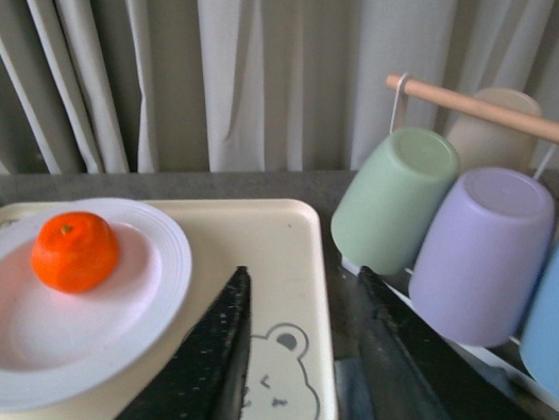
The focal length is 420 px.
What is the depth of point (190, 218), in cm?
48.4
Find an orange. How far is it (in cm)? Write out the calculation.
Position in the image: (75, 252)
Endpoints: (60, 289), (91, 212)
Size in the image = √((91 - 60)² + (289 - 212)²) = 83 px
Real size ≈ 7.3 cm
Distance = focal length · real size / size in the image = 420 · 7.3 / 83 = 36.9 cm
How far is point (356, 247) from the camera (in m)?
0.338
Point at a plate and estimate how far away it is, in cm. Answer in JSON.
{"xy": [17, 343], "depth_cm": 35.5}
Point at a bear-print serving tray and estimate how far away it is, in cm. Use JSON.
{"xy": [267, 236], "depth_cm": 45.5}
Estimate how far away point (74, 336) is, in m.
0.362
